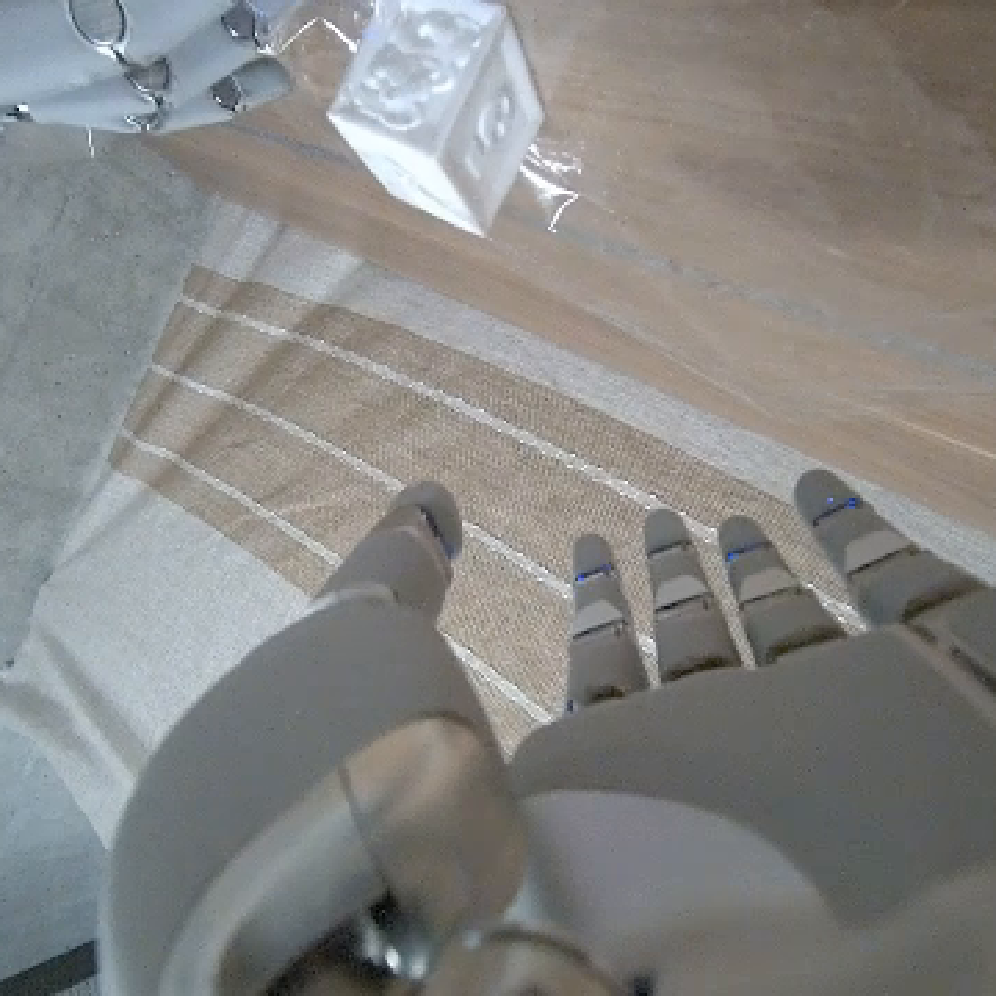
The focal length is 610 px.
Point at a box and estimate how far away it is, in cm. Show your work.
Pixel: (430, 114)
Opposite edges: (357, 57), (532, 140)
Size in the image = √((532 − 357)² + (140 − 57)²) = 194 px
Real size ≈ 6.8 cm
Distance = focal length × real size / size in the image = 610 × 6.8 / 194 = 21.4 cm
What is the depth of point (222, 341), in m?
0.876
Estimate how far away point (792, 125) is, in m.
0.198
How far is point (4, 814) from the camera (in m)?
1.113
